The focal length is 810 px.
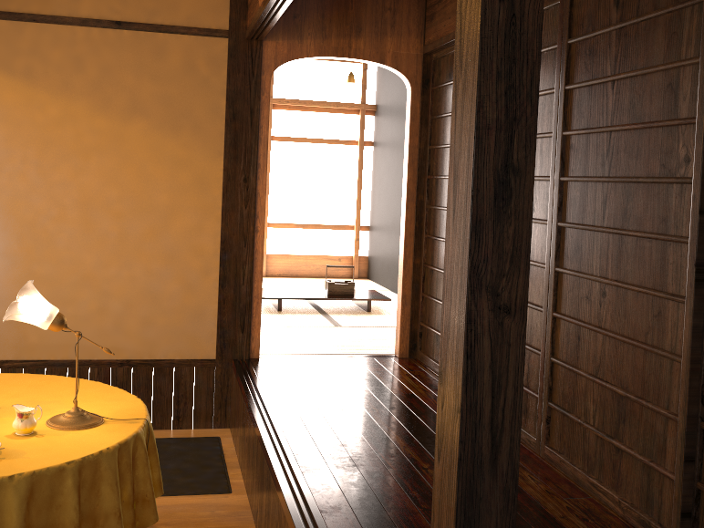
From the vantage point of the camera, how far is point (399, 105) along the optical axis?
8.48 metres

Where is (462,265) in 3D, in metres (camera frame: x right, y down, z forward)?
(0.18, 0.00, 1.29)

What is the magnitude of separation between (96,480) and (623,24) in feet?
7.95

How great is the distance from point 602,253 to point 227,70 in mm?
2756

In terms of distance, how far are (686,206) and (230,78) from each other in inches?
122

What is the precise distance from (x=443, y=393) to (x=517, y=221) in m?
0.32

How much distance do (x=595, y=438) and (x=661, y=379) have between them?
1.67ft

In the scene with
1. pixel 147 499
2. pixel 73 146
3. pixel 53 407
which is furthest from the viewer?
pixel 73 146

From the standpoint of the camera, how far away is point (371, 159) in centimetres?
1396

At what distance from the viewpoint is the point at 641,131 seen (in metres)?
2.86

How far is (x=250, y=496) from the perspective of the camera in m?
4.00

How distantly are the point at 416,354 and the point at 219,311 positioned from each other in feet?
4.37

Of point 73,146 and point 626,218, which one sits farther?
point 73,146

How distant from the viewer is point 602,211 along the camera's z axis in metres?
3.12

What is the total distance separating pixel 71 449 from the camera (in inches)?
103

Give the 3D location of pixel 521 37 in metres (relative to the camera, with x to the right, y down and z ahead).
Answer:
(0.26, -0.35, 1.24)

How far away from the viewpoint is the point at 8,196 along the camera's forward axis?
4.73m

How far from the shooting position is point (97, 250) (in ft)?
16.0

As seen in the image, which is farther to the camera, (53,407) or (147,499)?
(53,407)

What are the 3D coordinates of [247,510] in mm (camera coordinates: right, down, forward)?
(-500, 1173, 3944)

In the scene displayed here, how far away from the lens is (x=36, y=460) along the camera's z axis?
2508mm

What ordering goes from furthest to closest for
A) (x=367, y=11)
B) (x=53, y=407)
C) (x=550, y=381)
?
1. (x=367, y=11)
2. (x=550, y=381)
3. (x=53, y=407)

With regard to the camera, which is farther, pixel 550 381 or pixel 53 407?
pixel 550 381
